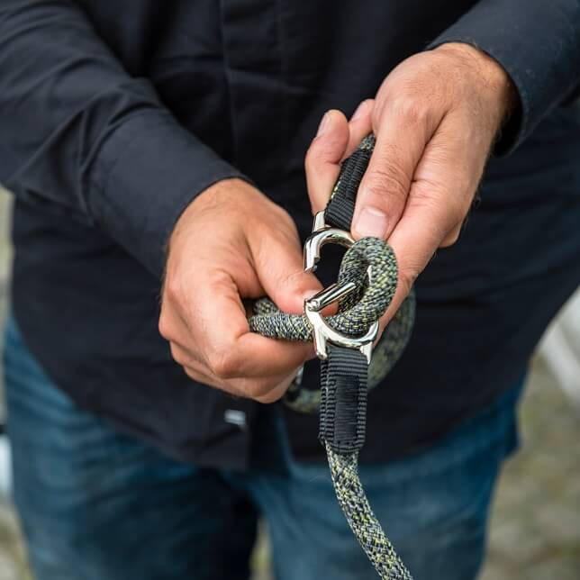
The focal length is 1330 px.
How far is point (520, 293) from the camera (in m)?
0.82
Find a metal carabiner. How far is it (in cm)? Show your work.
Position in the image: (331, 294)
Opposite edges: (317, 213), (340, 345)
Apparent size = sqrt((340 - 317)^2 + (345 - 213)^2) = 134 px
Physical size: about 5.8 cm
Distance = focal length * physical size / apparent size = 1330 * 5.8 / 134 = 57.6 cm
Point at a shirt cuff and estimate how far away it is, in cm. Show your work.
Position in the image: (150, 183)
Opposite edges: (122, 244), (177, 123)
Apparent size = sqrt((177 - 122)^2 + (244 - 123)^2) = 133 px
Physical size: about 7.0 cm
Distance = focal length * physical size / apparent size = 1330 * 7.0 / 133 = 70.0 cm
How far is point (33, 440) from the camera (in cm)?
91.0
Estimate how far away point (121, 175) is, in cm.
71.0
